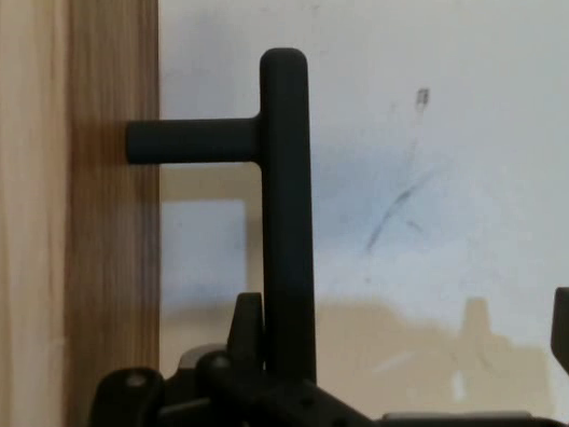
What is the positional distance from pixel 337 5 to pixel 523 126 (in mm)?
90

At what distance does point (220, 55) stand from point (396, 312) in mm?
126

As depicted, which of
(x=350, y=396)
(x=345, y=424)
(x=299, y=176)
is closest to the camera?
(x=345, y=424)

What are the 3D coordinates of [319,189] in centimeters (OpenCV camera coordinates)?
(1.4, -1.0, 26.2)

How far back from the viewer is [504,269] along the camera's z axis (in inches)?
10.11

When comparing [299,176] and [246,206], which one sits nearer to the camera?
[299,176]

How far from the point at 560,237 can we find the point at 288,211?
137mm

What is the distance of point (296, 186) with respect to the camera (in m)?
0.17

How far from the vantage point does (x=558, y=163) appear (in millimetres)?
260

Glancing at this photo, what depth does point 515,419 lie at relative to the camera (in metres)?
0.11

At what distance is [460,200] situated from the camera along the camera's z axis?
0.26 m

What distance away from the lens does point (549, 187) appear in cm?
25.9

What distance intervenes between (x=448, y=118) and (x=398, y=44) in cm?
3.7

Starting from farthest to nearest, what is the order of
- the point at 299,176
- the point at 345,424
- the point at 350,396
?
the point at 350,396 → the point at 299,176 → the point at 345,424

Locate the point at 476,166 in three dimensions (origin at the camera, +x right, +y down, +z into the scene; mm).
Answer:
(77, -19, 261)

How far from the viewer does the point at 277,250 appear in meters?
0.17

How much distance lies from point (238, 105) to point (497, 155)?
10.6 centimetres

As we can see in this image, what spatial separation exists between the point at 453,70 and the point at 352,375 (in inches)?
5.07

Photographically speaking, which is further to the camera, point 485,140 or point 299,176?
point 485,140

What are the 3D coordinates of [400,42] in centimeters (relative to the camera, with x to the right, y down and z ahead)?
(4.8, -7.0, 26.7)

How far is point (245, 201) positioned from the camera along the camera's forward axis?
26.3 cm

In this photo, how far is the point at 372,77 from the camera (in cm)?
26.6

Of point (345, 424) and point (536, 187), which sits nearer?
point (345, 424)
